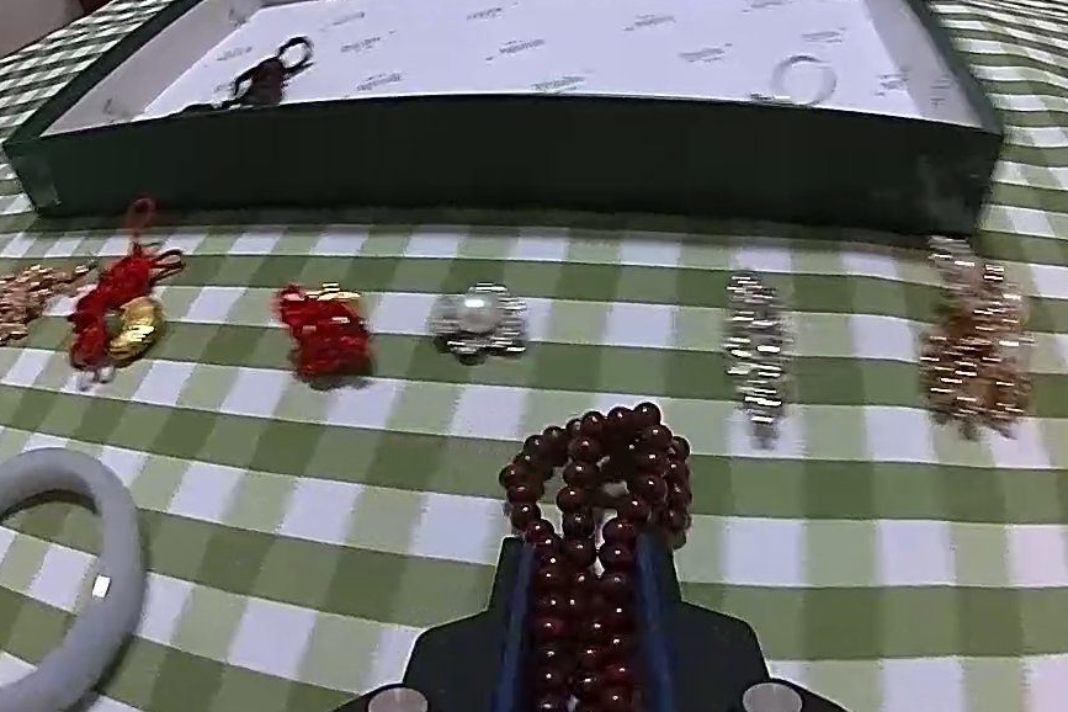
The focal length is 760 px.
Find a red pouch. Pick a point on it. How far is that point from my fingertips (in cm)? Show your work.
Where the fingertips would meet: pixel (590, 582), depth ≈ 12.9 cm
Red pouch: pixel (327, 331), depth ≈ 15.9 cm
Ahead = object depth − fingertip depth = 15.9 − 12.9 = 3.0 cm
Right of the fingertips ≈ -5.7 cm
Down from the fingertips ≈ -4.6 cm
Straight-line distance = √(ahead² + right² + down²) = √(3.0² + (-5.7)² + (-4.6)²) = 7.9 cm
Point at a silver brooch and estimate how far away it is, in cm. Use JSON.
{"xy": [758, 338], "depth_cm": 16.6}
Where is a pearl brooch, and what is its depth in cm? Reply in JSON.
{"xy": [478, 319], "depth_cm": 16.9}
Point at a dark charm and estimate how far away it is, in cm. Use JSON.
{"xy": [262, 79], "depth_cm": 26.3}
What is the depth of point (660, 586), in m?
0.104
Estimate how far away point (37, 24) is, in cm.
178.6
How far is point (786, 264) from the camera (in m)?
0.186
